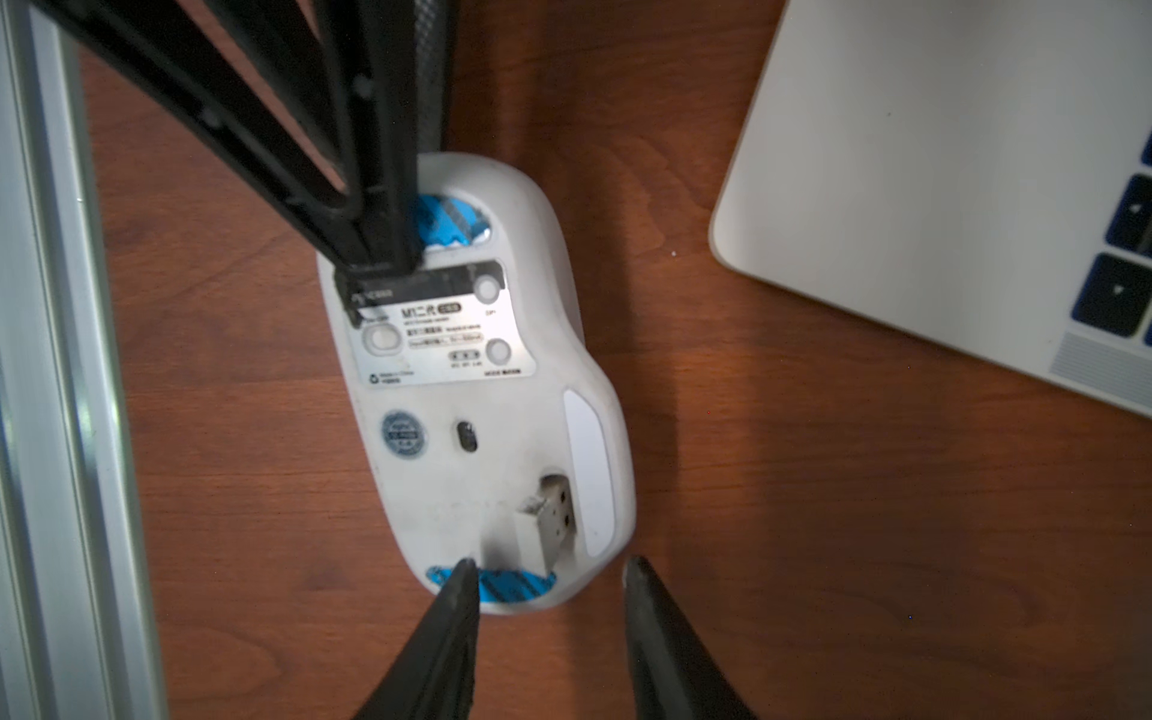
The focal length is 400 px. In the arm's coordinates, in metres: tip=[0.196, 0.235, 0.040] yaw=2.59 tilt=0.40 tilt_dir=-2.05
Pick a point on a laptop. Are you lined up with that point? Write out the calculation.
Laptop: pixel (938, 193)
Going straight down, the gripper lands at: (560, 577)
Error right in the image ~ 0.100 m
Error up in the image ~ 0.090 m
Image right, in the arm's axes = (cos(yaw), sin(yaw)) = (cos(2.59), sin(2.59)) = (-0.852, 0.524)
Image up, in the arm's axes = (-sin(yaw), cos(yaw)) = (-0.524, -0.852)
Move = error right * image right + error up * image up = 0.100 * (-0.852, 0.524) + 0.090 * (-0.524, -0.852) = (-0.132, -0.024) m
Goal = tip + move = (0.196, 0.235) + (-0.132, -0.024) = (0.064, 0.211) m
Length of the move = sqrt((-0.132)**2 + (-0.024)**2) = 0.134 m
Lined up (within 0.02 m)? 0.134 >= 0.02, so no
